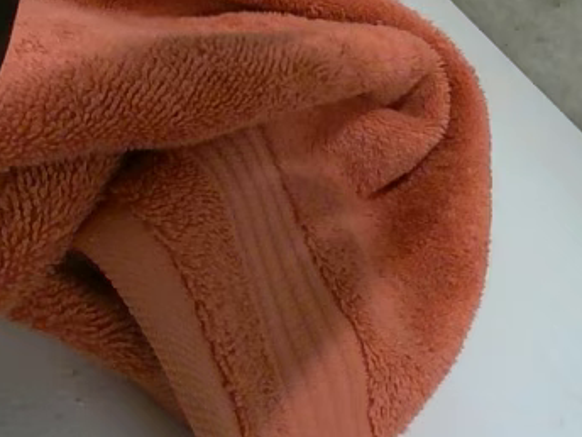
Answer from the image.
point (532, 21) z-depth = 24.2 in
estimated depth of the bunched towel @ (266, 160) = 6.5 in
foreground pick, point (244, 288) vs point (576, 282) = Point (244, 288)
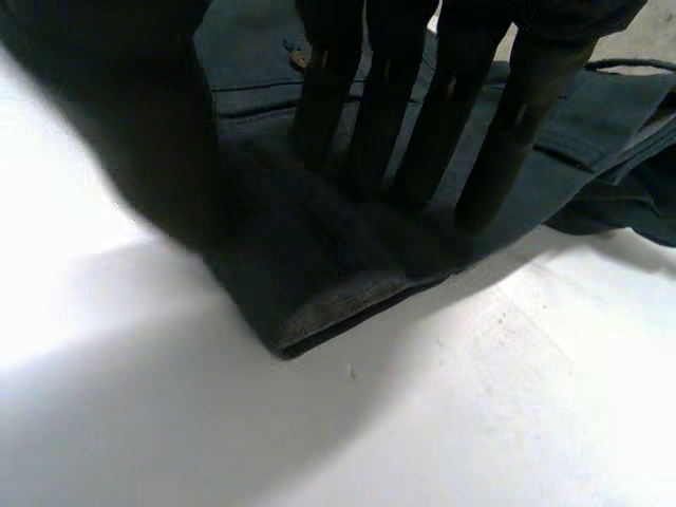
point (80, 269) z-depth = 4.2 in
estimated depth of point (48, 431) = 3.1 in
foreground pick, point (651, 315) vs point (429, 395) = Point (429, 395)
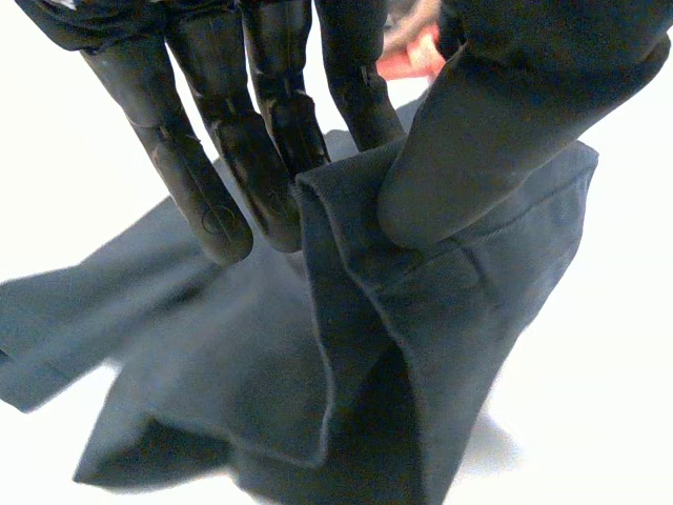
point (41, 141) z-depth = 24.5 in
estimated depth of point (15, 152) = 23.8 in
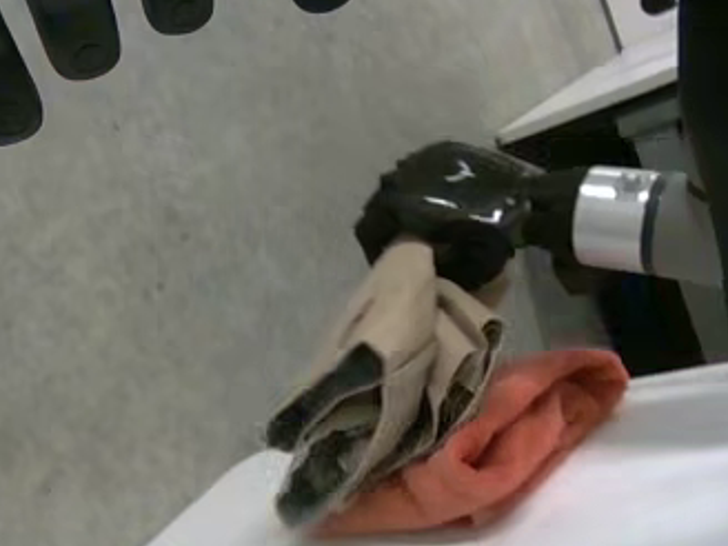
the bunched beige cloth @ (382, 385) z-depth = 21.3 in
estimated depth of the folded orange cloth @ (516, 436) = 23.0 in
